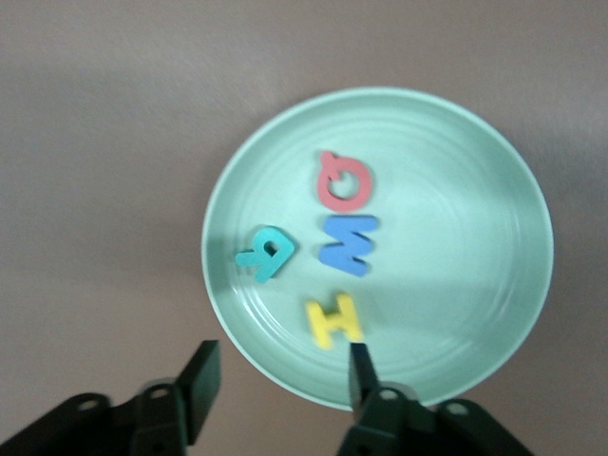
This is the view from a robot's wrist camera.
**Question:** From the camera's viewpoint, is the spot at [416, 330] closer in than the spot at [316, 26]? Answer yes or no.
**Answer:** no

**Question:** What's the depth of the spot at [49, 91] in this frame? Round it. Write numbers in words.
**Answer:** twenty-four centimetres

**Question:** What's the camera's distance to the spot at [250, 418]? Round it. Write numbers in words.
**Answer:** twenty-nine centimetres

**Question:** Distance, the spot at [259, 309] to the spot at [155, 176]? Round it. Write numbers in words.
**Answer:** eleven centimetres

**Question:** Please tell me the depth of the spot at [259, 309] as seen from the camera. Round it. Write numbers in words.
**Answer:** twenty-five centimetres

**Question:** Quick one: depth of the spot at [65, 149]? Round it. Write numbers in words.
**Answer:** twenty-five centimetres

